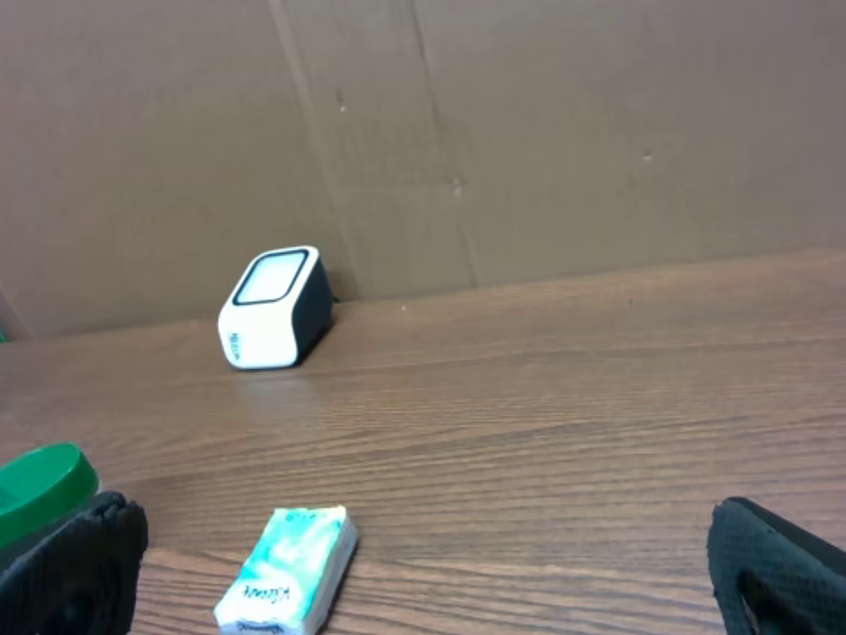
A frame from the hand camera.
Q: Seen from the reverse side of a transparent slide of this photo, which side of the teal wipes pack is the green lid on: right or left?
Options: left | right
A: right
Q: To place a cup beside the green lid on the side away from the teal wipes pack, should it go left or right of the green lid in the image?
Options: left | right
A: left
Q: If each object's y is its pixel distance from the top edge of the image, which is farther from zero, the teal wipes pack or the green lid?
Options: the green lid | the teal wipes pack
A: the teal wipes pack
